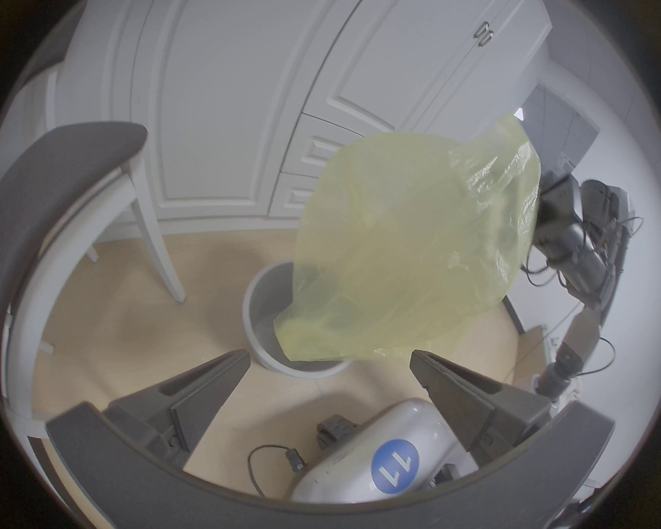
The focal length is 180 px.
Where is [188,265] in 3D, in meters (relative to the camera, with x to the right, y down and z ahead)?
(-0.438, -0.001, 0.467)

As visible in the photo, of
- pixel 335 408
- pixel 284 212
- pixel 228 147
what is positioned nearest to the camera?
pixel 228 147

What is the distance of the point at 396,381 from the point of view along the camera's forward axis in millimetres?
542

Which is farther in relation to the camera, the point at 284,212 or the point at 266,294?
the point at 284,212

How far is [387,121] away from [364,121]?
8.7 cm

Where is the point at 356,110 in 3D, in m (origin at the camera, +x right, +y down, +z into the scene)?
(0.074, -0.434, 0.400)

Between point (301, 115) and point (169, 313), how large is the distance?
619mm

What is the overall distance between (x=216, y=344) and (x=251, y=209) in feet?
1.417

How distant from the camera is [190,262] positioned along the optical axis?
0.473 metres

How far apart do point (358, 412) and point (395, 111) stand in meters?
0.925

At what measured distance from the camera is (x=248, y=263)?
0.567 meters

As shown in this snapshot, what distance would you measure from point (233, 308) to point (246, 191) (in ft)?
1.155

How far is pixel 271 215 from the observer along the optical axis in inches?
24.64

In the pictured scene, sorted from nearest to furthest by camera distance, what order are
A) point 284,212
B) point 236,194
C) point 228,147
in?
1. point 228,147
2. point 236,194
3. point 284,212

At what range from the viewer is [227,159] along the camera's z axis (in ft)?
1.266

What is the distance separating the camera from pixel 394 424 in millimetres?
238

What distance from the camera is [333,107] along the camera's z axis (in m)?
0.373

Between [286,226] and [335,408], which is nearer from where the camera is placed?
[335,408]

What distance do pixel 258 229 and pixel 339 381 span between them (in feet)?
1.992

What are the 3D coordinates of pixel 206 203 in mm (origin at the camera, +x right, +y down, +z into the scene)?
(-376, -191, 463)

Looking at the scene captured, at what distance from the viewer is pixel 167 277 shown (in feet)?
1.000

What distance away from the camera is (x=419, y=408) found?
272 mm

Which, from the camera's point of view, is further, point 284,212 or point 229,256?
point 284,212
